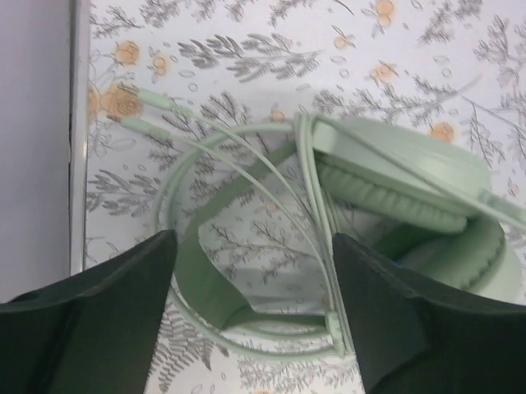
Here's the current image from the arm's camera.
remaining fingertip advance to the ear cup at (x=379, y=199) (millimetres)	24
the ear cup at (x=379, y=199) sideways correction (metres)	right 0.064
